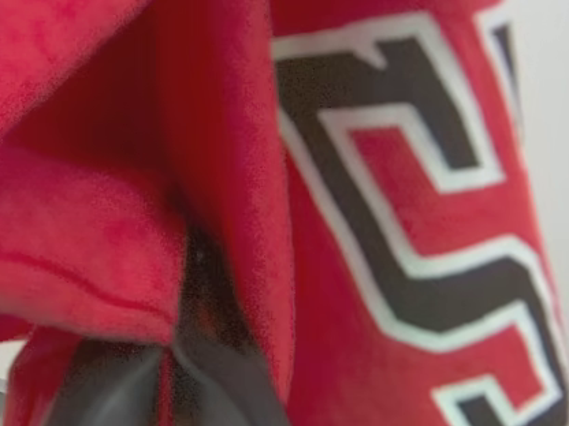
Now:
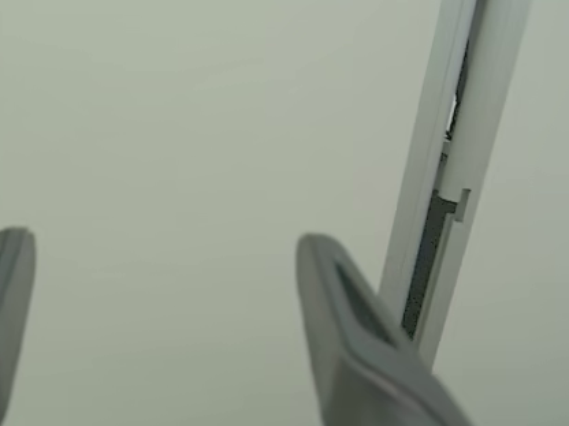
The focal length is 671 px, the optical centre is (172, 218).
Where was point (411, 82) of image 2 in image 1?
out of view
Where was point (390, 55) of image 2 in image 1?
out of view
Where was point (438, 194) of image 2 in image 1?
out of view
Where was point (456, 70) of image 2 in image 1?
out of view
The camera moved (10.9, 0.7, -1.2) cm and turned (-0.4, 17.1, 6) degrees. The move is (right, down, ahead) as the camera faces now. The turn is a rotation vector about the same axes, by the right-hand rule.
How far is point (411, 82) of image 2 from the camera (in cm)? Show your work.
Match in image 1: out of view, so can't triangulate
Depth by eye ≈ 63.3 cm
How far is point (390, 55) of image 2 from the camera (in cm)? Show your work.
Match in image 1: out of view, so can't triangulate
Depth by eye ≈ 62.7 cm
